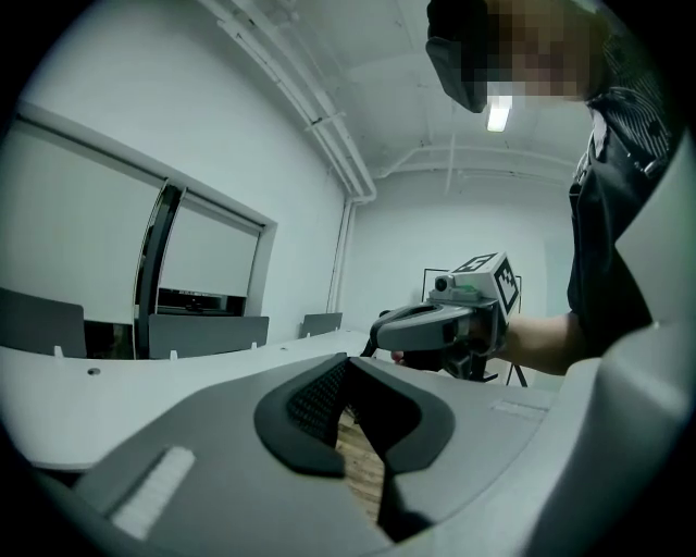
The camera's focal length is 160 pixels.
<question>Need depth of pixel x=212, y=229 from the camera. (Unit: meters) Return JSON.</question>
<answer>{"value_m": 0.98}</answer>
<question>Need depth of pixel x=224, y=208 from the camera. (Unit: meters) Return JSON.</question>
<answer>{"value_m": 1.03}</answer>
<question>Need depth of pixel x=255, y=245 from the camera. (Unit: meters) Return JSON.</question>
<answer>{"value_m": 1.34}</answer>
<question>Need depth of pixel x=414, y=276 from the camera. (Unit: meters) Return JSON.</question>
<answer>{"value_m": 2.18}</answer>
